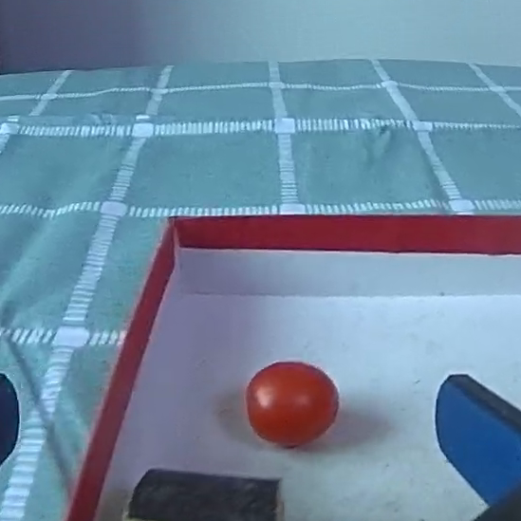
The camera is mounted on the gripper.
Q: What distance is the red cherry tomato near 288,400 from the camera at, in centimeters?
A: 20.5 cm
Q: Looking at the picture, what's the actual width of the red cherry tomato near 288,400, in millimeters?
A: 28 mm
